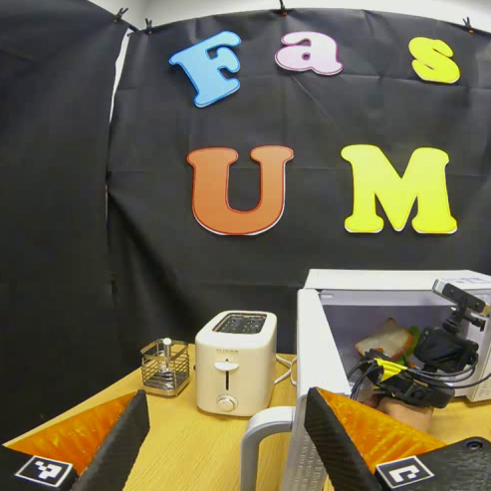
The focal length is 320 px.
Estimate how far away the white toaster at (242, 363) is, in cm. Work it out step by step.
Actual span ≈ 12.3 cm
Edges: (195, 362), (274, 364)
Span in pixels = √((274 - 195)² + (364 - 362)²) = 79 px
Depth = focal length × actual span / span in pixels = 320 × 12.3 / 79 = 49.8 cm
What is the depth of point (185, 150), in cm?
90.1
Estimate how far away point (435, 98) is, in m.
0.738
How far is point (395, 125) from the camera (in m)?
0.785
